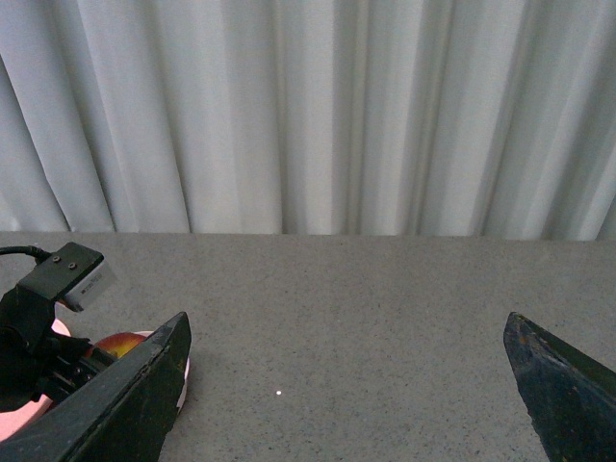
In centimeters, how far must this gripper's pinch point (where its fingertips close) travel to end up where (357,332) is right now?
41.1

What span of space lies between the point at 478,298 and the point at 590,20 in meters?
0.42

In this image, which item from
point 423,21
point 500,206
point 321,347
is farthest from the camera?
point 500,206

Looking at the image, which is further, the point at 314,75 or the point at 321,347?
the point at 314,75

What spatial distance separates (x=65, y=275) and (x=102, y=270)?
0.079 feet

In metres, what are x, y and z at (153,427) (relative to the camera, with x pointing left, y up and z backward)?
(0.033, -0.041, -0.081)

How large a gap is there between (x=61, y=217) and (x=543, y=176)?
2.855 ft

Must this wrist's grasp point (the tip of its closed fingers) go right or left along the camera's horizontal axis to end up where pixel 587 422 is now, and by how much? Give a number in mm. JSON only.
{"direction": "right", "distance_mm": 46}

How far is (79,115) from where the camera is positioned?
2.039ft

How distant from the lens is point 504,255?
65.4cm

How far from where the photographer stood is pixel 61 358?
0.942ft

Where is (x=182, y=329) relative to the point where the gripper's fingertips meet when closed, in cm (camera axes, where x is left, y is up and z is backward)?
(3.9, -0.1, 0.6)

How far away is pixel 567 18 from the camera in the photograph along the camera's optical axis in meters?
0.55

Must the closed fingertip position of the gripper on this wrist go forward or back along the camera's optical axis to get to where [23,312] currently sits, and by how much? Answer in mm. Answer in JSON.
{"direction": "forward", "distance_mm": 157}

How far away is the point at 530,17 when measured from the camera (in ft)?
1.79

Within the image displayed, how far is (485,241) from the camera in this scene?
69.6 centimetres

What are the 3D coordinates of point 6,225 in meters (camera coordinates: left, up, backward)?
(0.577, 0.019, -0.724)

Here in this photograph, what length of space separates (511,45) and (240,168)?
17.77 inches

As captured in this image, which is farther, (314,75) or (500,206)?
(500,206)

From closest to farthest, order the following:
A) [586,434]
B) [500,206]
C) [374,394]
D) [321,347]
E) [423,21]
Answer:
[586,434], [374,394], [321,347], [423,21], [500,206]

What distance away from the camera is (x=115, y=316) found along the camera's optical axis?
52.8 cm

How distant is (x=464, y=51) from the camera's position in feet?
1.92

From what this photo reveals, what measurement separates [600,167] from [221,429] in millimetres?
705

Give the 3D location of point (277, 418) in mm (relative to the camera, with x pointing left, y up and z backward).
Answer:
(32, -187, -391)

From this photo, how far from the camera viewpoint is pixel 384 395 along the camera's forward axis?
0.41 metres

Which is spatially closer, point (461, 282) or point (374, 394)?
point (374, 394)

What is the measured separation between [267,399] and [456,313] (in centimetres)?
28.3
